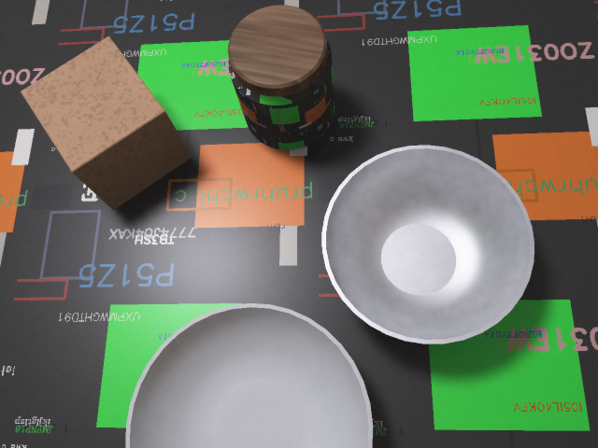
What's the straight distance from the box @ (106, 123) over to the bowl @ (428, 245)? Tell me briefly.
The distance is about 10.6 inches.

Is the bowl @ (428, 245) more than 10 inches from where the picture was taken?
Yes.

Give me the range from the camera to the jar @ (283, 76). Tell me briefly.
It's about 16.6 inches away.

